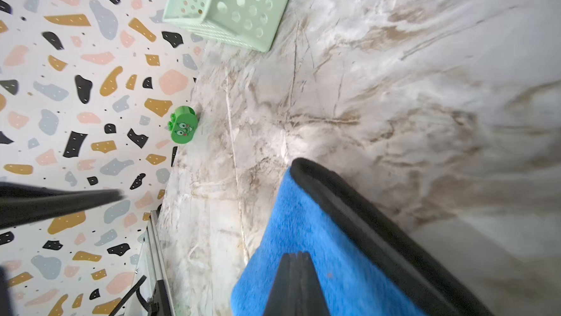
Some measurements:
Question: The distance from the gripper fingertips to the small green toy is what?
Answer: Approximately 374 mm.

